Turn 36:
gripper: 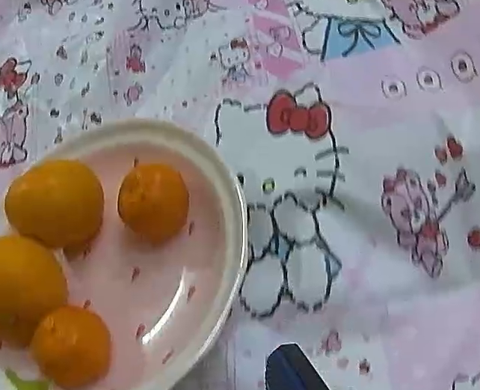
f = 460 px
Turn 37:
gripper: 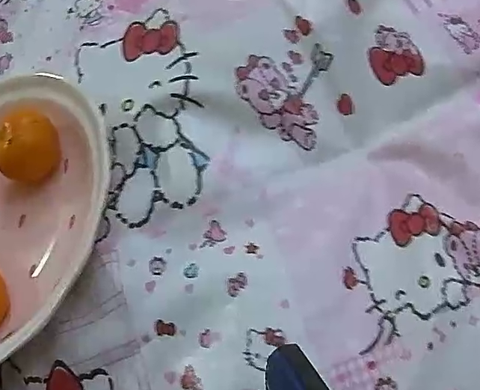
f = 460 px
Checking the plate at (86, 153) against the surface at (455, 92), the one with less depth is the surface at (455, 92).
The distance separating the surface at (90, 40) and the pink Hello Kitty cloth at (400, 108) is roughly 19 cm.
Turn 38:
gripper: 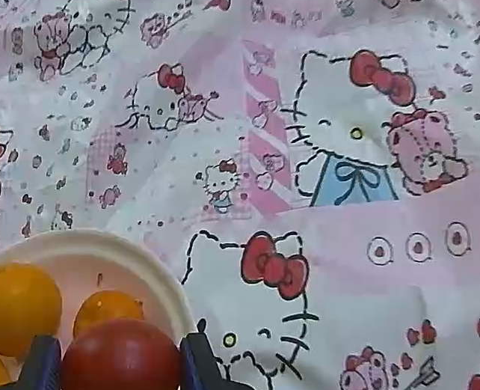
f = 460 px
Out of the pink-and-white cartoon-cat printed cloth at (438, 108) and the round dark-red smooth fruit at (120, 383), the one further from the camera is the pink-and-white cartoon-cat printed cloth.
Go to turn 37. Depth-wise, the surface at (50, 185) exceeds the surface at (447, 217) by 7 cm.
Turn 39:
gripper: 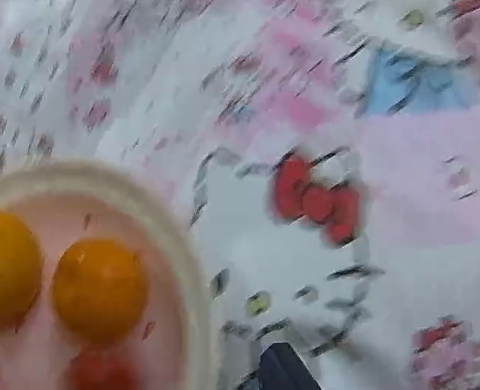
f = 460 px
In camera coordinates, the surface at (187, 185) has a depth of 20 cm.
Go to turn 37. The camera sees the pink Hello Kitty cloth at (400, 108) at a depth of 21 cm.
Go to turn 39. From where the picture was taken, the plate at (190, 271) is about 17 cm away.
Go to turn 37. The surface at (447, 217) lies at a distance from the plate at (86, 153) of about 18 cm.
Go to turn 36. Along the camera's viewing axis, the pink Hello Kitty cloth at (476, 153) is 21 cm out.
